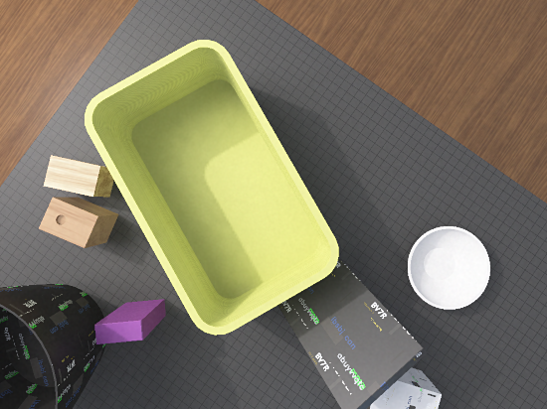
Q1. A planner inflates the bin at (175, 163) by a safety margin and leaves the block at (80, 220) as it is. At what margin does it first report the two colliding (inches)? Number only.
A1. 2

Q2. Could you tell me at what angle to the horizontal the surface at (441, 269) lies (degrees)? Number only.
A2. 0

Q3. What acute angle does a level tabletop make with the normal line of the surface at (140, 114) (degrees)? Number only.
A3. 1

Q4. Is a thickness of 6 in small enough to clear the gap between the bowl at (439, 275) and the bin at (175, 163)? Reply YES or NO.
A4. NO

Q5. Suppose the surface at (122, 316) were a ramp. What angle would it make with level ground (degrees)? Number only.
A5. 90

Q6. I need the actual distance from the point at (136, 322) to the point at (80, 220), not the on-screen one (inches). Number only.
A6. 5

